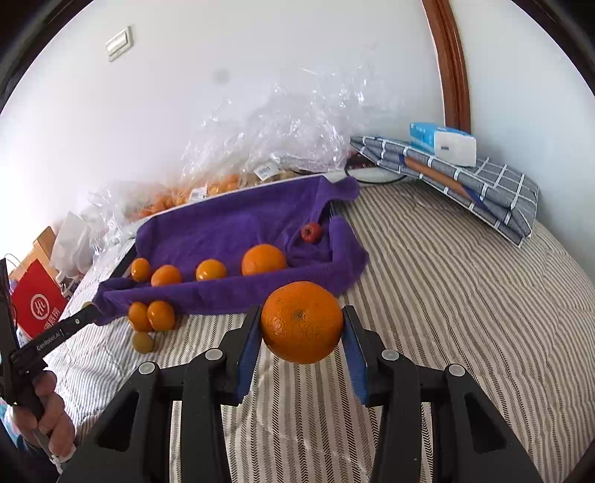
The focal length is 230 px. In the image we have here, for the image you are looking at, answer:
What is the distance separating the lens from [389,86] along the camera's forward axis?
15.85 inches

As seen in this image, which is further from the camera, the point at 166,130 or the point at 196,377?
the point at 166,130

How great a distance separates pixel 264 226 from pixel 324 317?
22.5 cm

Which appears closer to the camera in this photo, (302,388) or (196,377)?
(196,377)

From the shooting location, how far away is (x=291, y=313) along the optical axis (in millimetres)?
101

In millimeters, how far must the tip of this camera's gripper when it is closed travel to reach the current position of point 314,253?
118

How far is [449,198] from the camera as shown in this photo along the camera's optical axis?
30.0cm

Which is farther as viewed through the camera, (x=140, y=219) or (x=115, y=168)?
(x=115, y=168)

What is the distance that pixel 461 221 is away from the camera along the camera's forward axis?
249 mm

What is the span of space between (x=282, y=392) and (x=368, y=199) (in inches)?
11.37

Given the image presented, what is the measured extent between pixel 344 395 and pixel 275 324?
0.08 m

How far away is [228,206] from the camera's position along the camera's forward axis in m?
0.36

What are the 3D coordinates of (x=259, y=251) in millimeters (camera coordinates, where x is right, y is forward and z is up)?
(-39, 210, 1)

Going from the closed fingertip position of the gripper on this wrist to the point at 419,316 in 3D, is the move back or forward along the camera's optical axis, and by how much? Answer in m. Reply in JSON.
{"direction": "forward", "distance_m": 0.039}

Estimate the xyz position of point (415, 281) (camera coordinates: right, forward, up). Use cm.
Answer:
(10.8, 19.7, -2.7)

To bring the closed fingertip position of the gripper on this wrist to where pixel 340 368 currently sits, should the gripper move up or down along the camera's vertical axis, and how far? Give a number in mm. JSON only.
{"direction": "down", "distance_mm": 48}

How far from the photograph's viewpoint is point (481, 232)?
0.736ft

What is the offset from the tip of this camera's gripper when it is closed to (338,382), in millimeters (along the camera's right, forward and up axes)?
(25, 14, -56)

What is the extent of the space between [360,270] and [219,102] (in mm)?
470

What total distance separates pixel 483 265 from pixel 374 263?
126 mm

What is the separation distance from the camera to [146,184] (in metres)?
0.44

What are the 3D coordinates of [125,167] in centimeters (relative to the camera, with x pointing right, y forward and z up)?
(-48.7, 46.0, 23.7)

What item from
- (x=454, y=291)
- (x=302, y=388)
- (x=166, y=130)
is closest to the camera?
(x=302, y=388)

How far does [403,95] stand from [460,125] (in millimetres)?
173

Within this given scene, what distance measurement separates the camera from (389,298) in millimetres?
190

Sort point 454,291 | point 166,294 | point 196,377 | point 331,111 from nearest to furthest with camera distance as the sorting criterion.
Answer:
point 196,377 → point 454,291 → point 166,294 → point 331,111

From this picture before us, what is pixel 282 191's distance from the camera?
0.35 meters
